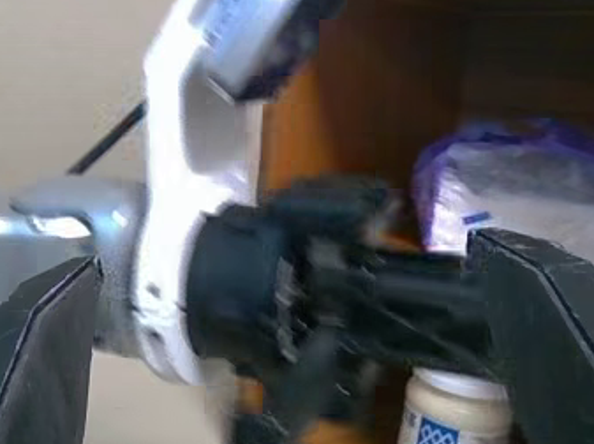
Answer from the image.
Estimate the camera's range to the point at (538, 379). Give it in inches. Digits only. 3.5
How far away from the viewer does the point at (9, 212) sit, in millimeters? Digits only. 210
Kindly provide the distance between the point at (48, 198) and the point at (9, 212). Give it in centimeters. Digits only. 1.3
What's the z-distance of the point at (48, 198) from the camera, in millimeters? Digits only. 215
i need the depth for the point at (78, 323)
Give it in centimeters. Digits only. 9.6
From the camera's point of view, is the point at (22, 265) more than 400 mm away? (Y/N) N
